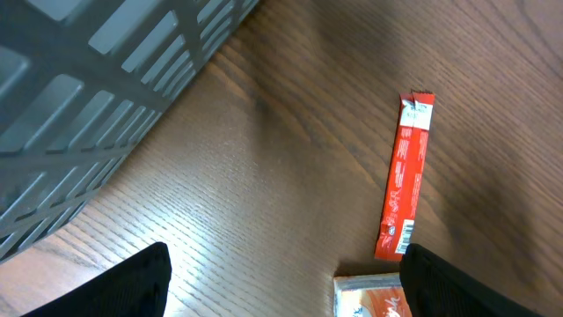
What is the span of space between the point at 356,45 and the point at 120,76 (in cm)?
21.3

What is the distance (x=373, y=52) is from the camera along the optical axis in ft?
0.864

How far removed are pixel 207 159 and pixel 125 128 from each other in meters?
0.088

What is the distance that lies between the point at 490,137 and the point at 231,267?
0.277 meters

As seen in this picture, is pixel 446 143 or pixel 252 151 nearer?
pixel 252 151

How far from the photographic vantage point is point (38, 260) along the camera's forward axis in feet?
0.741

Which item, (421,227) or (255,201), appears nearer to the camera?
(255,201)

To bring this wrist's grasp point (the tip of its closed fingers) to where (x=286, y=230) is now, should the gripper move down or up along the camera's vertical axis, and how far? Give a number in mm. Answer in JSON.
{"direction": "down", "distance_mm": 30}

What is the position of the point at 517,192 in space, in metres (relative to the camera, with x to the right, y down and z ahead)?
(0.236, 0.034, 0.285)

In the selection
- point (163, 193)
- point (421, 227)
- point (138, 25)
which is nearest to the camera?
point (138, 25)

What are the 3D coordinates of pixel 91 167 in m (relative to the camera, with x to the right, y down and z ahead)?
(-0.108, 0.005, 0.159)

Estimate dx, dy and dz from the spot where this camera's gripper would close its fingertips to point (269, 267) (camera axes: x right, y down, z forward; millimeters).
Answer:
(-11, 62, 156)

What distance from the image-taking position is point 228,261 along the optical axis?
0.808 feet

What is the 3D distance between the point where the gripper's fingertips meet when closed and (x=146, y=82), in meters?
0.104

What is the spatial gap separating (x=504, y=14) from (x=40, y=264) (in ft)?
1.566

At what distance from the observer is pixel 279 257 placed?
252mm

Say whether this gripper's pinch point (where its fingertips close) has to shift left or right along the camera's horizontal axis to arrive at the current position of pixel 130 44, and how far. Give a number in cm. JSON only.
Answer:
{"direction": "left", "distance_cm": 5.1}

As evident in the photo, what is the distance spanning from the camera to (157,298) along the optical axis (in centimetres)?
8.9

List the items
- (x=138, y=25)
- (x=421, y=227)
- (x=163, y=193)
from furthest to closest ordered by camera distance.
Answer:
(x=421, y=227), (x=163, y=193), (x=138, y=25)

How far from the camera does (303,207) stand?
255 mm

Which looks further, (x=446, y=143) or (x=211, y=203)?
(x=446, y=143)

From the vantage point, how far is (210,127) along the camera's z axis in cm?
24.4

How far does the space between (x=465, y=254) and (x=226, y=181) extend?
241mm

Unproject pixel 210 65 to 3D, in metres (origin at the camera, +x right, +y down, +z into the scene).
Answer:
(-0.062, -0.079, 0.243)

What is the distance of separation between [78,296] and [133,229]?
0.194 metres

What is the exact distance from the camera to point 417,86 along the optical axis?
0.270 m

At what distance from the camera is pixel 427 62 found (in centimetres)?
27.1
